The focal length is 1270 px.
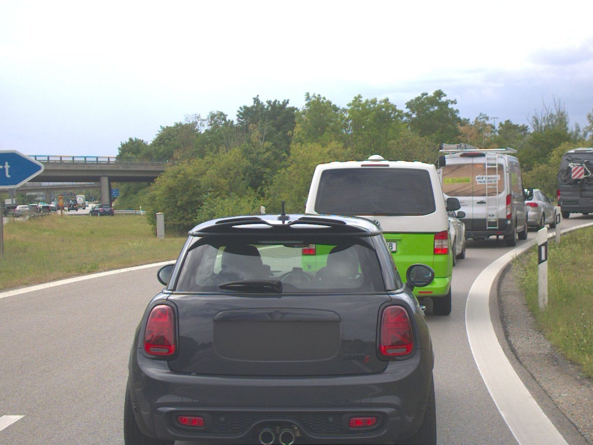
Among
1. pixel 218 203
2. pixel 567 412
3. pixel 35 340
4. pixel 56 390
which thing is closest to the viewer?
pixel 567 412

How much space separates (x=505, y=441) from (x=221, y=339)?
2.17 metres

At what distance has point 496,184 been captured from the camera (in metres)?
32.5

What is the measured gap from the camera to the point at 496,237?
32339mm

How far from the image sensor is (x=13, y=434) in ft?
27.0

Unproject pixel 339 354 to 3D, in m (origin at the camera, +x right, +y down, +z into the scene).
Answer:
(0.22, 0.69, 6.68)

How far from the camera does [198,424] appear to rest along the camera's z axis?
674 cm

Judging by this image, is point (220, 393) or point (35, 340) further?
point (35, 340)

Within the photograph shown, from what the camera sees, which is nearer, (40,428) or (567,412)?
(40,428)

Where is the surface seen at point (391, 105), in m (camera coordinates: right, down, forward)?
(5.84, -7.14, 77.77)

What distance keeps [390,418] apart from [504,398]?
326cm

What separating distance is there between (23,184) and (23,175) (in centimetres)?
21

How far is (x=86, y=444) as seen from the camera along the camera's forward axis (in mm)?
7922

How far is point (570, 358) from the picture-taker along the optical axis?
12388 mm

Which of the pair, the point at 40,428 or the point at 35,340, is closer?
the point at 40,428

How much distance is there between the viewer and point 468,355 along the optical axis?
12256mm

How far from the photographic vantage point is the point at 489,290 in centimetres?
1959

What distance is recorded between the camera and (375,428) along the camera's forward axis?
6.70 metres

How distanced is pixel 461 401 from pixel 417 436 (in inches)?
116

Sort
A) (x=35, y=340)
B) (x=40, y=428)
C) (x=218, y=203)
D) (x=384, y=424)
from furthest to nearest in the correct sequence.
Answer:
1. (x=218, y=203)
2. (x=35, y=340)
3. (x=40, y=428)
4. (x=384, y=424)

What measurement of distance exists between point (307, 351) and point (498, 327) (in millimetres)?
8265

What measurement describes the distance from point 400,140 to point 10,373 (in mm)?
66222

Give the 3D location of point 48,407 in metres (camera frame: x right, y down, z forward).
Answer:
(-1.82, 1.35, 9.35)
